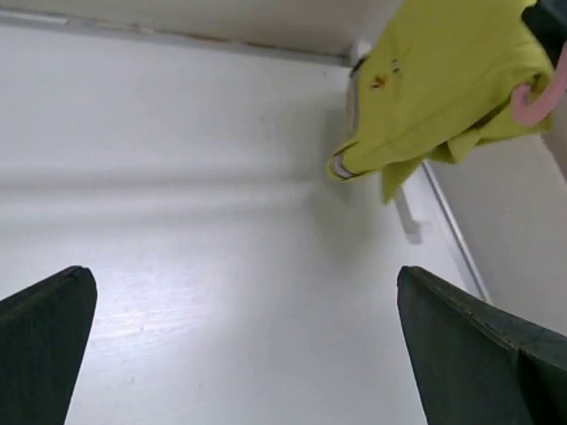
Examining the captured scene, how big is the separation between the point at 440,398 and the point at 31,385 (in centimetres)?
9.1

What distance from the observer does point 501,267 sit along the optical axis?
2.659 feet

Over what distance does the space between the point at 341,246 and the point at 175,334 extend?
0.866 feet

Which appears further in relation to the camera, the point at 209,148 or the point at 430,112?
the point at 209,148

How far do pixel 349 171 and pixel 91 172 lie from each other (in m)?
0.319

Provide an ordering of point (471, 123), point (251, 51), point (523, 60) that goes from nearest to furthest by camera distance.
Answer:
point (523, 60), point (471, 123), point (251, 51)

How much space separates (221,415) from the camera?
500 millimetres

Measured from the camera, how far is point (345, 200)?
0.727m

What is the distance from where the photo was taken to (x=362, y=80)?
2.231 ft

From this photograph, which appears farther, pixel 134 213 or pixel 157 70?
pixel 157 70

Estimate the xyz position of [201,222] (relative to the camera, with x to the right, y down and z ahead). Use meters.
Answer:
(-0.097, 0.012, 0.596)

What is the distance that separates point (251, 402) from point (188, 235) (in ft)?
0.641

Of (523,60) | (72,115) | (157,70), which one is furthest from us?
(157,70)

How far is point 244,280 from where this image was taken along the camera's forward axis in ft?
1.921

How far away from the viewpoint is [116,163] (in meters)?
0.577

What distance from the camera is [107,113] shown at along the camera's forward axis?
60.4cm

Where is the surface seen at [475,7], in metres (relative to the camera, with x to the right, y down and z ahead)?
(0.190, -0.204, 0.510)

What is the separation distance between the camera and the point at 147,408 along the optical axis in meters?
0.470

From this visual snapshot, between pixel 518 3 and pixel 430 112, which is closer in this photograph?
pixel 518 3

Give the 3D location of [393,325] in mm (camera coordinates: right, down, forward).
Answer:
(142, 147, 660)

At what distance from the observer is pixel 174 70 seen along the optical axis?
68.9cm

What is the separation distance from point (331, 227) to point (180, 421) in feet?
1.056

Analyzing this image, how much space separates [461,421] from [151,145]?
0.558 m
